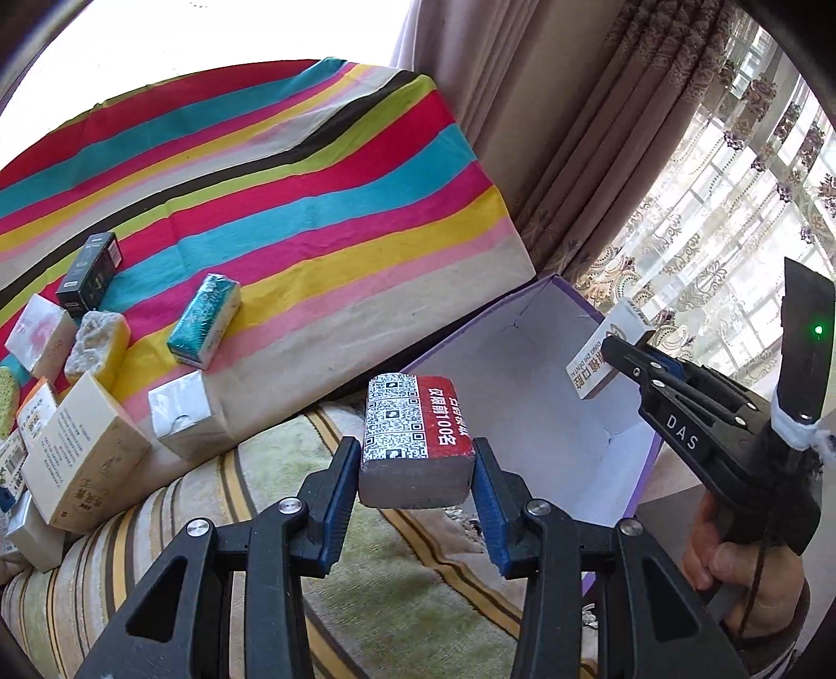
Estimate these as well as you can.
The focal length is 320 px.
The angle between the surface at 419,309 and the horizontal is 0°.
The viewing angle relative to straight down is 39°.
